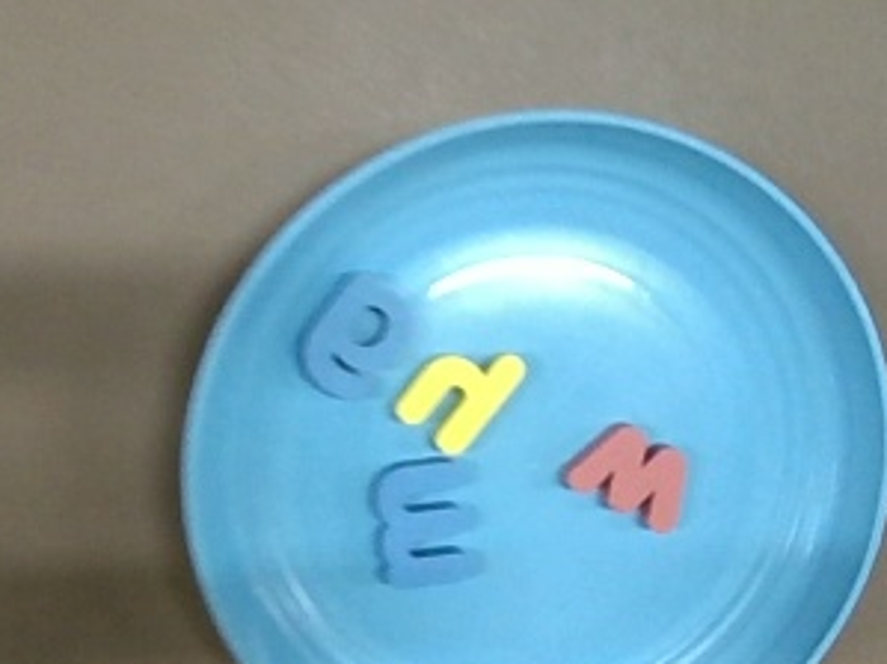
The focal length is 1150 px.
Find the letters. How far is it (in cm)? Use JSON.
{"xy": [473, 395], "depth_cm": 31.9}
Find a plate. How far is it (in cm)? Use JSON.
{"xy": [749, 603], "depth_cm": 34.2}
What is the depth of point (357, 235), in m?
0.308
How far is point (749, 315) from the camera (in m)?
0.328
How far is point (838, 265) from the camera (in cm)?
30.8
